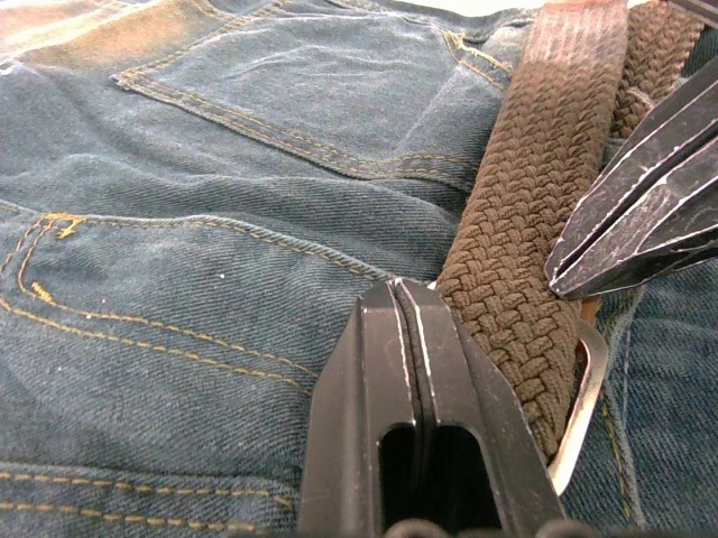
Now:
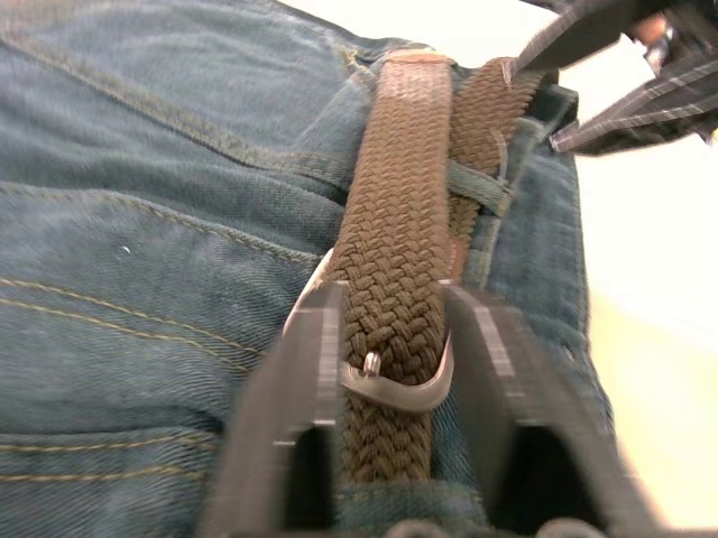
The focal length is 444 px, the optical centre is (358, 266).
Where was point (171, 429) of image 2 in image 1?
[268, 483]
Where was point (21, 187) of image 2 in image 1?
[136, 222]
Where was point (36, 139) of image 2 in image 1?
[151, 174]
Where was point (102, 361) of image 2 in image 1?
[199, 401]
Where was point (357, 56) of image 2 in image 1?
[465, 39]
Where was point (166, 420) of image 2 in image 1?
[265, 470]
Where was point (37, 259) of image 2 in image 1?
[144, 293]
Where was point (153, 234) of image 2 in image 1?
[248, 258]
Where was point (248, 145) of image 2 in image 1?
[350, 154]
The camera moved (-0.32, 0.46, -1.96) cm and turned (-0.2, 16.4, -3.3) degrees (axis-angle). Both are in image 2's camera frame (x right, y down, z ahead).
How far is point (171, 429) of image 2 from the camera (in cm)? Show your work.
In image 1: (268, 483)
Lens distortion: small
Corrected for the turn = (268, 483) rotated by (0.2, -16.4, 3.3) degrees = (109, 495)
Disparity in y = 495 - 429 = 66 px
Pixels from centre = 495 - 266 = 229 px
Depth = (focal length * move down - pixels from centre * move ahead) / disparity = (444 * 0.46 - 229 * (-1.96)) / 66 = (204.24 - (-448.84)) / 66 = 653.08 / 66 = 9.9 cm
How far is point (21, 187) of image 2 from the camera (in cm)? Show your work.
In image 1: (136, 222)
Lens distortion: small
Corrected for the turn = (136, 222) rotated by (0.2, -16.4, 3.3) degrees = (-52, 191)
Disparity in x = -52 - 21 = -73 px
Pixels from centre = -52 - 358 = -410 px
Depth = (focal length * move right - pixels from centre * move ahead) / disparity = (444 * (-0.32) - (-410) * (-1.96)) / (-73) = (-142.08 - 803.6) / (-73) = -945.68 / (-73) = 13.0 cm
